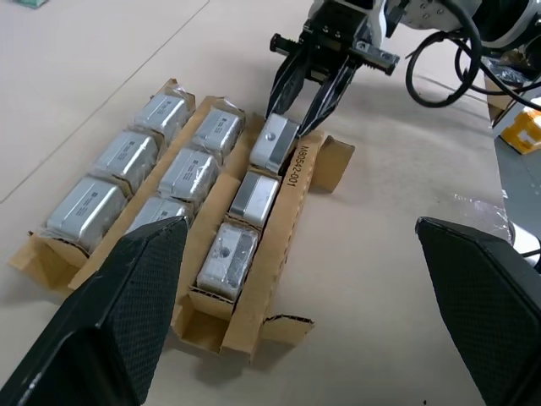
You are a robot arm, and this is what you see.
the tray at <288, 198> z-depth: 8.6 in
nearest pick (the surface at <54, 288>, the surface at <429, 180>): The surface at <54, 288>
camera proximity the surface at <177, 200> vs the surface at <148, 355>: The surface at <148, 355>
the surface at <150, 292>-to-surface at <77, 256> depth gap: 4.8 in
3D distance between the tray at <288, 198> and the surface at <54, 288>: 6.0 in
the surface at <210, 260> distance from lens: 7.1 in
point-to-point distance the surface at <177, 200>–the surface at <148, 355>: 5.3 in
